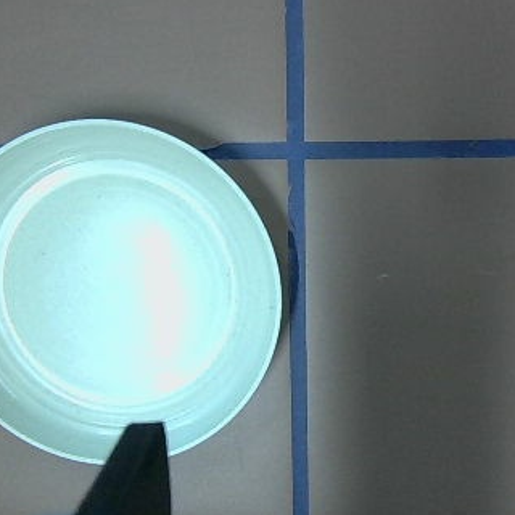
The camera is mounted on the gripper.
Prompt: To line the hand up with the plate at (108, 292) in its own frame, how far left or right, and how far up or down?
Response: It's 151 millimeters left and 37 millimeters down in the gripper's frame.

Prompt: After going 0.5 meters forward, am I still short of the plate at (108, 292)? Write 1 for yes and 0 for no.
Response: 0

